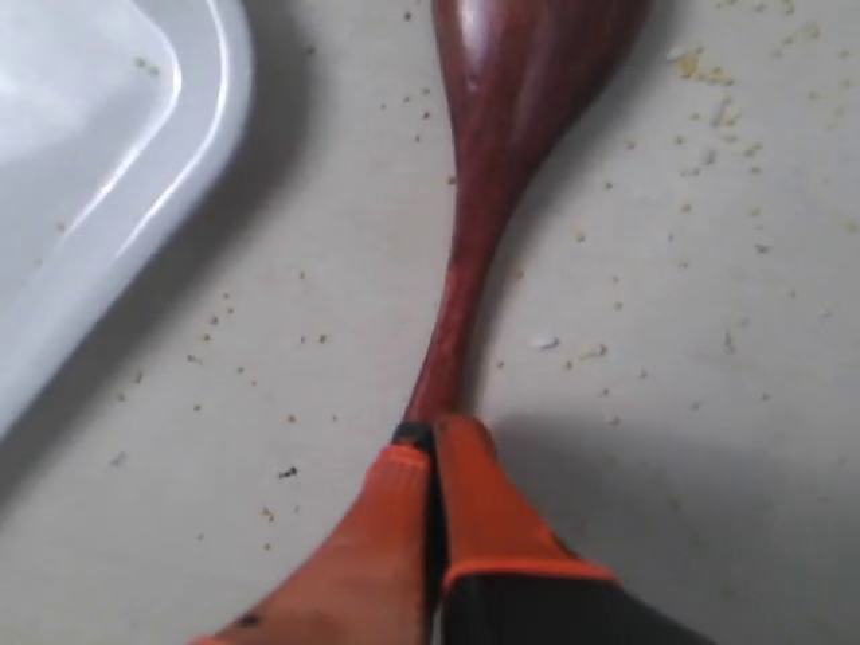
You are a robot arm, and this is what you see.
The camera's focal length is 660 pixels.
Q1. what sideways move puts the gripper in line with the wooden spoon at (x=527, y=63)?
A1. 0.6 in right.

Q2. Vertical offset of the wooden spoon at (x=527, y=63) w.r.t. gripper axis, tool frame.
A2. 2.8 in up.

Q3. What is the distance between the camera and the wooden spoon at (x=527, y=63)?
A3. 4.6 in.

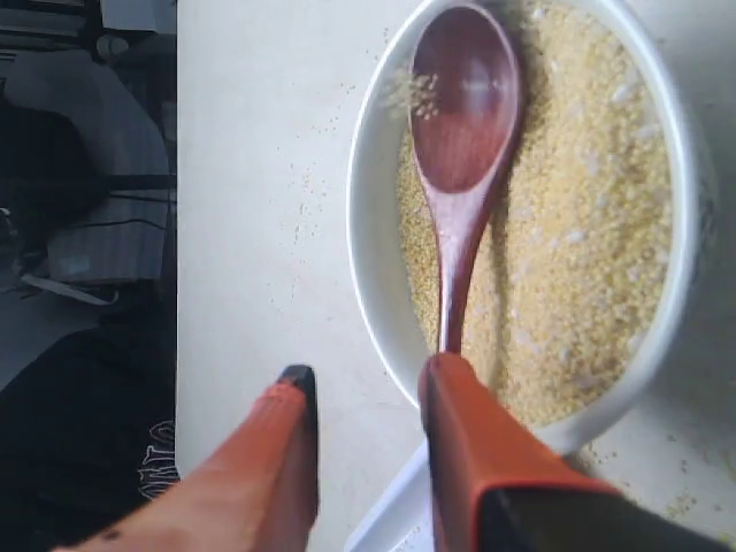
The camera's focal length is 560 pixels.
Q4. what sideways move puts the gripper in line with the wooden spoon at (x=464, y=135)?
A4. 1.0 in right.

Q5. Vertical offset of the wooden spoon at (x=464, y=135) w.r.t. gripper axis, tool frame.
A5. 1.9 in up.

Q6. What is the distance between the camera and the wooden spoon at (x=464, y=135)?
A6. 6.3 in.

